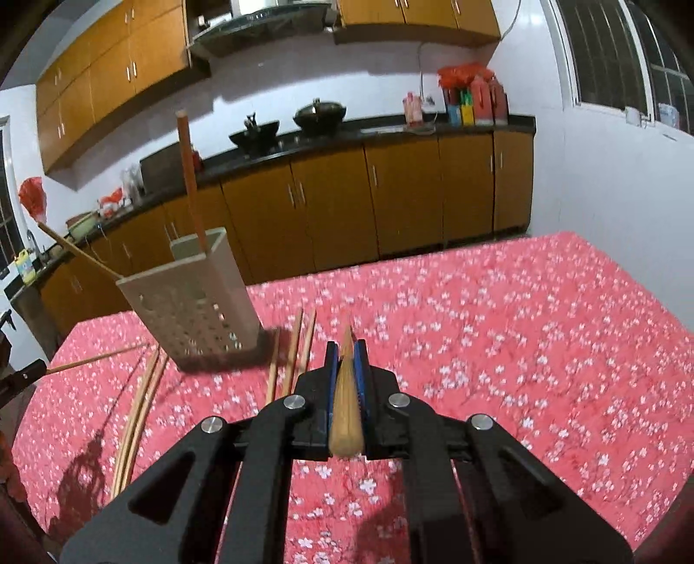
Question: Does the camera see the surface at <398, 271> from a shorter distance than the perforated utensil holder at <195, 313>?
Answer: No.

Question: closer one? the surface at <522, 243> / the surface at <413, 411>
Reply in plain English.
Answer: Measured from the camera, the closer of the surface at <522, 243> and the surface at <413, 411> is the surface at <413, 411>.

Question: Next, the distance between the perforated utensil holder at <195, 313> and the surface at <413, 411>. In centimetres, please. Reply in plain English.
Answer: The distance of the perforated utensil holder at <195, 313> from the surface at <413, 411> is about 23.3 cm.

